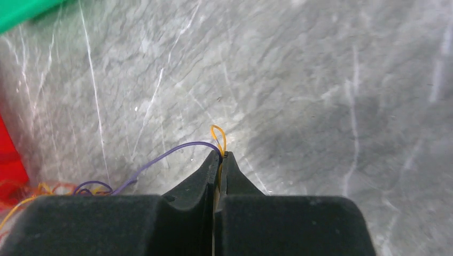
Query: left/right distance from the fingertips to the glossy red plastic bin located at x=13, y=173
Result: Left by 25 cm
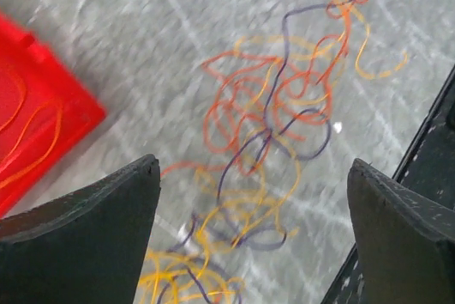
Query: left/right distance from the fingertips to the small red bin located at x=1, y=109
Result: Left by 22 cm
